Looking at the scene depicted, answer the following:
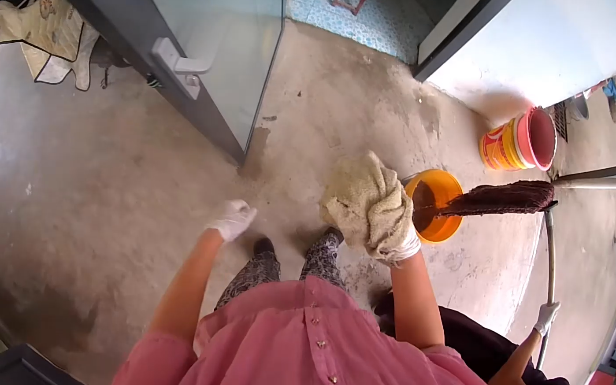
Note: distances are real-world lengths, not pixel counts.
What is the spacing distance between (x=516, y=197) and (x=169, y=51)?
918mm

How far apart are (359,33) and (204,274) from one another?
1612 mm

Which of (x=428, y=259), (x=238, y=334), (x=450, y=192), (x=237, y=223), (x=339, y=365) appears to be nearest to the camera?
(x=339, y=365)

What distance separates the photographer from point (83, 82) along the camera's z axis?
95.7cm

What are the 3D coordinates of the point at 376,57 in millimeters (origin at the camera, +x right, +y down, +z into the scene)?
(449, -800, 1471)

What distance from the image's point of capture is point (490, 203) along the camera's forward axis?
0.747 metres

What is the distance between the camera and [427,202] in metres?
1.301

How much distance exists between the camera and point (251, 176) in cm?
131.3

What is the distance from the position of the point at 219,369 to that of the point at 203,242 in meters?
0.251

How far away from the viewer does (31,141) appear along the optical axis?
1.071 meters

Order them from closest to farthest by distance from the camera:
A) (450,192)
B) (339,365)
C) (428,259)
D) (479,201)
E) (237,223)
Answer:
1. (339,365)
2. (237,223)
3. (479,201)
4. (450,192)
5. (428,259)

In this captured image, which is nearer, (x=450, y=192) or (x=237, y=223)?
(x=237, y=223)

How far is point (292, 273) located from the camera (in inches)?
50.86

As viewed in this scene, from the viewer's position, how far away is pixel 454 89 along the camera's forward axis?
57.04 inches

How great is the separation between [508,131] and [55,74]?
2276 mm

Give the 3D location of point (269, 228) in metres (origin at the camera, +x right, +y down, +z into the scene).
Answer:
(-0.183, 0.178, 1.309)

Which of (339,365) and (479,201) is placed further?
(479,201)

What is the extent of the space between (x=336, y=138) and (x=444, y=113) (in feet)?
2.529

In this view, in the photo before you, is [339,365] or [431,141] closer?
[339,365]

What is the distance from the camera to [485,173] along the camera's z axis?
1.564 metres

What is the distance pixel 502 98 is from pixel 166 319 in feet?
6.132

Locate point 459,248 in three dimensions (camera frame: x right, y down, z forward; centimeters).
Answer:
(94.7, 35.3, 146.6)

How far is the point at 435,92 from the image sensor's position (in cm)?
152.9
